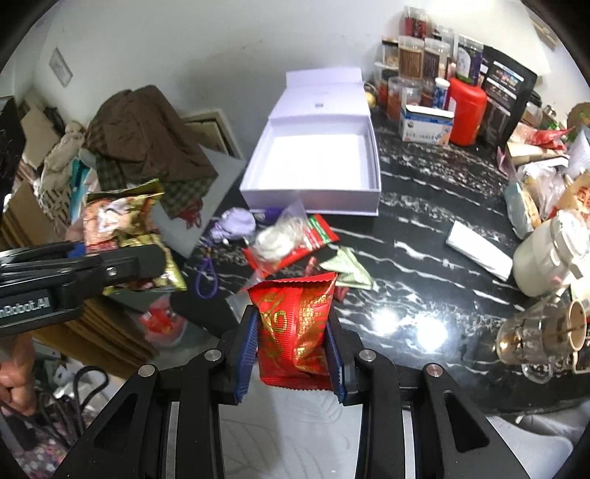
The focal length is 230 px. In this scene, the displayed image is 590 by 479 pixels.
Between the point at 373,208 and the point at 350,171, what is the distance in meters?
0.103

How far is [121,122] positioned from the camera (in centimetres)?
56.9

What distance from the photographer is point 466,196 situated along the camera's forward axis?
32.8cm

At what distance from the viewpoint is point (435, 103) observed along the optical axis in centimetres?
34.9

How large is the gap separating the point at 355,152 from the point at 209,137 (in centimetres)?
87.0

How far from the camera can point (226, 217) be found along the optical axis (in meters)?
0.361

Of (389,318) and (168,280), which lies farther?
(389,318)

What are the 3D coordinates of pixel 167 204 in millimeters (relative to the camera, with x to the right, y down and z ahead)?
(-509, -194, 830)

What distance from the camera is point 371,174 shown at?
380 mm

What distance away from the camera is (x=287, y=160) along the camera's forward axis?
0.441 m

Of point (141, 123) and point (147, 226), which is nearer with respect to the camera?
point (147, 226)

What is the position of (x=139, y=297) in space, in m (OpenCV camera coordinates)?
(-0.813, 0.250, 1.011)

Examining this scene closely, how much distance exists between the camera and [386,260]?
31.1 centimetres

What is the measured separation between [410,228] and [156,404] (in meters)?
0.371

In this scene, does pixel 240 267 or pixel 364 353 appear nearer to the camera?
pixel 364 353

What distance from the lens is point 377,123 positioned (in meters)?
0.462

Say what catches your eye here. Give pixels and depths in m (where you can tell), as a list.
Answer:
- black marble table [424,265]: 0.295 m
- lilac pouch [236,221]: 0.357 m
- white flat pack [479,251]: 0.261 m
- white teapot [545,254]
- red canister [466,111]
- pale green packet [350,269]: 0.287 m
